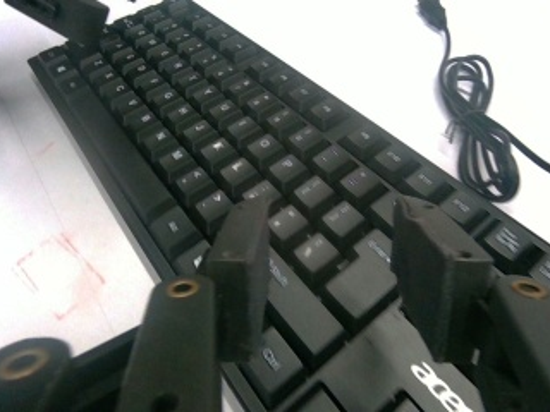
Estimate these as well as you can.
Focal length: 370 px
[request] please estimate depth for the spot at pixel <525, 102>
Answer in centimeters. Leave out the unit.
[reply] 22.0
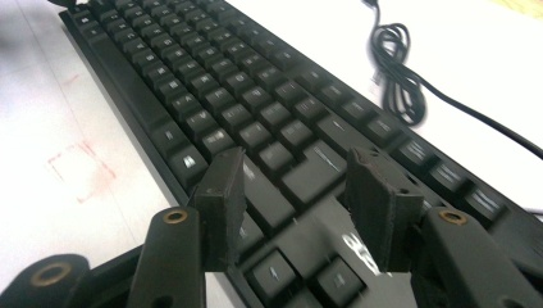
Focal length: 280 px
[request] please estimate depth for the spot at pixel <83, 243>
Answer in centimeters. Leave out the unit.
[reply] 14.3
